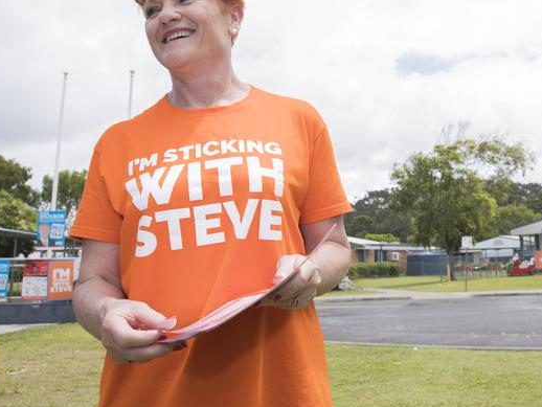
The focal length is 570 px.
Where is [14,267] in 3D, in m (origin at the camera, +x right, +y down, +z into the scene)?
(-7.50, 1.86, 16.78)

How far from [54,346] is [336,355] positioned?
15.6 feet

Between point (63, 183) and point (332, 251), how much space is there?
48.9m

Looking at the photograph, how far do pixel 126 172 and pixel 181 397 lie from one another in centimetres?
61

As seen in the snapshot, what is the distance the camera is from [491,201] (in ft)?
118

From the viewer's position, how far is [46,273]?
1525 cm

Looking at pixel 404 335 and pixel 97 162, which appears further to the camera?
pixel 404 335

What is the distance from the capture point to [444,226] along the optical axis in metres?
36.1

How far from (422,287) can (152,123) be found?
29305 mm

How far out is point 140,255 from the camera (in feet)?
4.83

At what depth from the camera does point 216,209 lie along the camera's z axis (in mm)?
1431

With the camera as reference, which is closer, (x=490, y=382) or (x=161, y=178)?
(x=161, y=178)

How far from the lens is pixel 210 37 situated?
5.33ft

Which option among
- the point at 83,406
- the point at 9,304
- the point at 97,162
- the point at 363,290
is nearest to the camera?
the point at 97,162

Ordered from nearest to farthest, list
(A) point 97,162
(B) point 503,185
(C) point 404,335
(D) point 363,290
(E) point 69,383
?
1. (A) point 97,162
2. (E) point 69,383
3. (C) point 404,335
4. (D) point 363,290
5. (B) point 503,185

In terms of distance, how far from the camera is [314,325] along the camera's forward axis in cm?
152

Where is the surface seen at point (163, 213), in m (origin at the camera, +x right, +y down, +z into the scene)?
(-0.27, 0.03, 1.45)

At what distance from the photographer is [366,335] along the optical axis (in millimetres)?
9987

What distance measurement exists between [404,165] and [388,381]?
1296 inches

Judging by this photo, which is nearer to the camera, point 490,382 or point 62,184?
point 490,382

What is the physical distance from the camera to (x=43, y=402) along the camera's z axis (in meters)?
5.57

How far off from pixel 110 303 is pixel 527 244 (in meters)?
58.4

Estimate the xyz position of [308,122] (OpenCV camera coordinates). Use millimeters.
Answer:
(108, -235, 1649)
